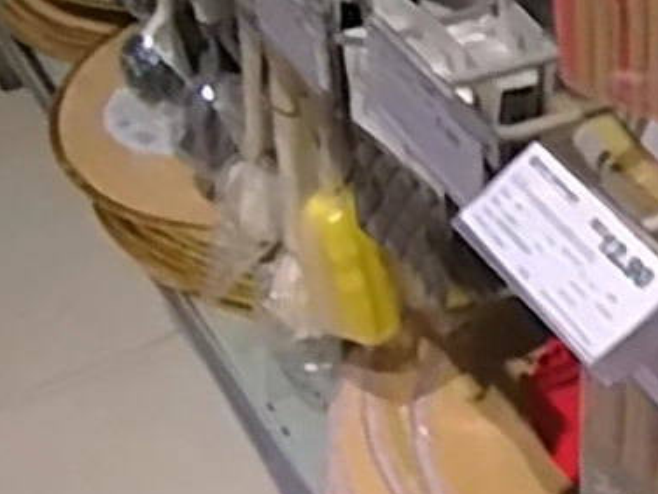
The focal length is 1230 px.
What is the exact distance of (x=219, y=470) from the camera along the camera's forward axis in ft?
5.12

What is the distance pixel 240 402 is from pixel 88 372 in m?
0.48

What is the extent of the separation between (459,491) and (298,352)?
176 millimetres

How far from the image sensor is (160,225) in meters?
1.17

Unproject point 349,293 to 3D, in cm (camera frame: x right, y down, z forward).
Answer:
(1.6, 3.3, 88.7)

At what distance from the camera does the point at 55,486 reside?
58.01 inches

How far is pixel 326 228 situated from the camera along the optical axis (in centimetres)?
86.2

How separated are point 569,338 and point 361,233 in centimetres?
47.4

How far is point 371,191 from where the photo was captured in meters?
0.79

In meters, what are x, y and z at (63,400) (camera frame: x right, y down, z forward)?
(-0.286, 0.171, 1.454)

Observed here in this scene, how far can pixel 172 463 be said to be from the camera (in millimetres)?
1536

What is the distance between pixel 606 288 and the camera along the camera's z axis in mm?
386

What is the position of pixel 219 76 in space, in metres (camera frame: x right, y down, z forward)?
(-0.080, -0.131, 0.986)

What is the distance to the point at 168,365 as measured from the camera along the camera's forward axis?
1472mm

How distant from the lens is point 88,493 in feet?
4.91
